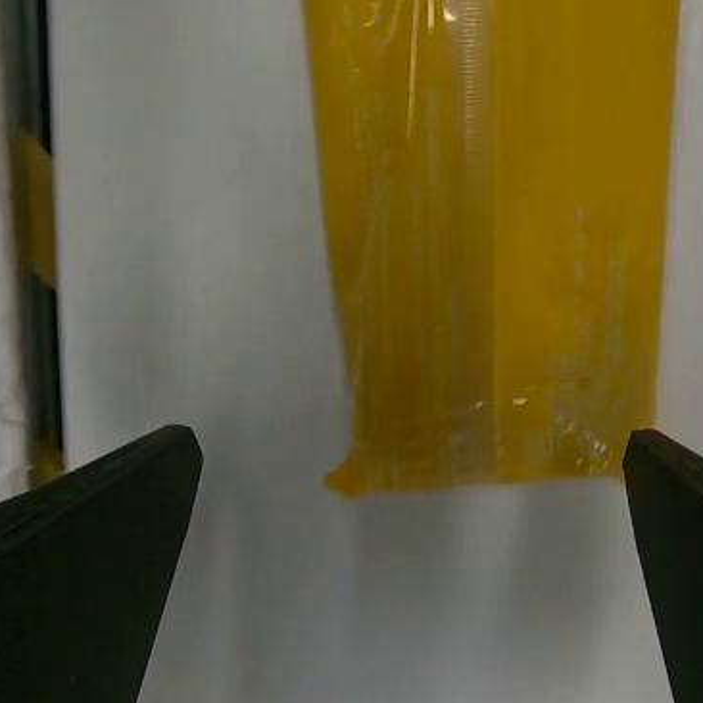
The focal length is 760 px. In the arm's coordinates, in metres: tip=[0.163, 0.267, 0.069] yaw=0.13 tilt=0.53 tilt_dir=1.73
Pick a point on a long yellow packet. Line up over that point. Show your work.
Long yellow packet: at (494, 27)
Where the gripper would land: (421, 353)
Gap right in the image ≈ 0.017 m
Gap up in the image ≈ 0.079 m
Image right, in the arm's axes = (cos(yaw), sin(yaw)) = (cos(0.13), sin(0.13)) = (0.992, 0.130)
Image up, in the arm's axes = (-sin(yaw), cos(yaw)) = (-0.130, 0.992)
Move = gap right * image right + gap up * image up = 0.017 * (0.992, 0.130) + 0.079 * (-0.130, 0.992) = (0.007, 0.081) m
Target = tip + move = (0.163, 0.267) + (0.007, 0.081) = (0.170, 0.348) m
Length of the move = sqrt(0.007^2 + 0.081^2) = 0.081 m
Lined up before the move (within 0.02 m)? 0.081 >= 0.02, so no
